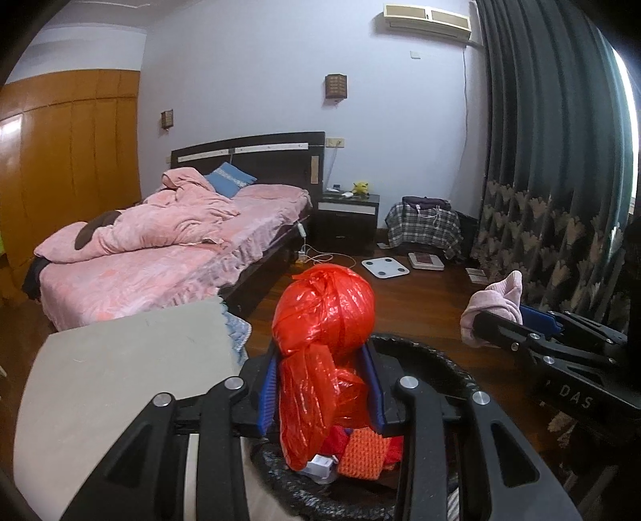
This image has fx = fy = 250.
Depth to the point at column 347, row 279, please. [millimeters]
114
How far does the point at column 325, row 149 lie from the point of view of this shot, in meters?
2.052
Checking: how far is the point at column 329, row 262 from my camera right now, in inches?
75.1
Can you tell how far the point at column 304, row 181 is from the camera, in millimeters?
2163
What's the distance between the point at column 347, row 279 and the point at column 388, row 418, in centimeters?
6.5
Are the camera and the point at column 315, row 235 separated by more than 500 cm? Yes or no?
No.
